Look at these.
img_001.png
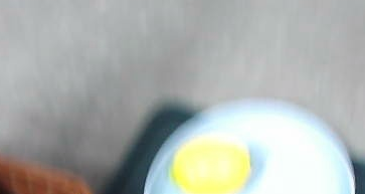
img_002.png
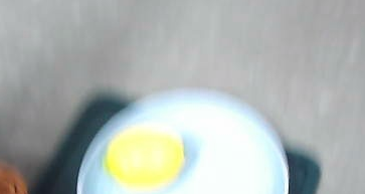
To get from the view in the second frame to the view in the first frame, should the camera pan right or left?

left

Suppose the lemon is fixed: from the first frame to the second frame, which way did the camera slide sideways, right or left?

right

